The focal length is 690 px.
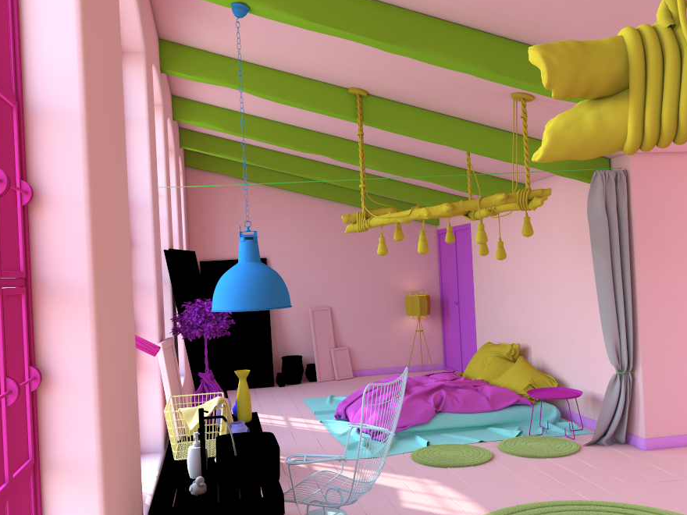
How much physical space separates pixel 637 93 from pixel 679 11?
0.13 m

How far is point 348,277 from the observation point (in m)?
12.4

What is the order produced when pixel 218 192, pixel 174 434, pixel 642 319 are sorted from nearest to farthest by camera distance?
pixel 174 434 < pixel 642 319 < pixel 218 192

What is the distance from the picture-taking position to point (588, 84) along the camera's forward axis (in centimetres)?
107

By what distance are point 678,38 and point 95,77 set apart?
2.07 m

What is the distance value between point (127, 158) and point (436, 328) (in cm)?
873

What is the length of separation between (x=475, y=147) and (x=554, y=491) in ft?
10.8

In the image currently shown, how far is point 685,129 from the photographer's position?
1026 mm

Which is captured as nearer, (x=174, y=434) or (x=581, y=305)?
(x=174, y=434)

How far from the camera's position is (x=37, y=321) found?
7.44ft

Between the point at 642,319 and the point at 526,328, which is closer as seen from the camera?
the point at 642,319

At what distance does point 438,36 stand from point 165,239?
129 inches

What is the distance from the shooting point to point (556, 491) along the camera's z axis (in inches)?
224

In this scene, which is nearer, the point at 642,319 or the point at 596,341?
the point at 642,319

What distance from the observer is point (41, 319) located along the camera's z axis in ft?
7.45

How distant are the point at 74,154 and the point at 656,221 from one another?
240 inches

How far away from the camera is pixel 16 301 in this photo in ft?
7.02

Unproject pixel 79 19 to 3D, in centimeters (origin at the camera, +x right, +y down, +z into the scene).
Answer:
(-88, -80, 232)

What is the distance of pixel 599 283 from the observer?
6919 millimetres

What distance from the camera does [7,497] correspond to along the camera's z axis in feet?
6.36

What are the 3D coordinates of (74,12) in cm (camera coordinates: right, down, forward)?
(-90, -82, 232)

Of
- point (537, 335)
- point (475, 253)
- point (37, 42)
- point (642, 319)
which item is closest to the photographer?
point (37, 42)

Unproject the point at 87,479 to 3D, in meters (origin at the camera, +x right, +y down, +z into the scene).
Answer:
(-0.85, 0.74, 2.28)
